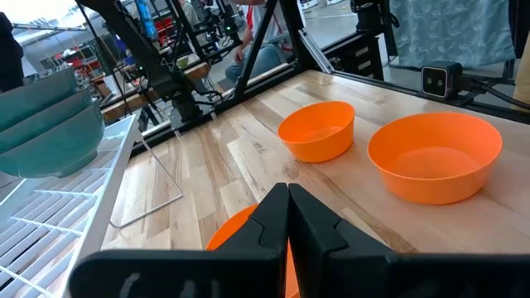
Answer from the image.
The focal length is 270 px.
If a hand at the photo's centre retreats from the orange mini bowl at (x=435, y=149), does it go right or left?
left
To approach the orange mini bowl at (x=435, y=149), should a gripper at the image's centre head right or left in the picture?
right
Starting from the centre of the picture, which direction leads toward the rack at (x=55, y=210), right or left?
left
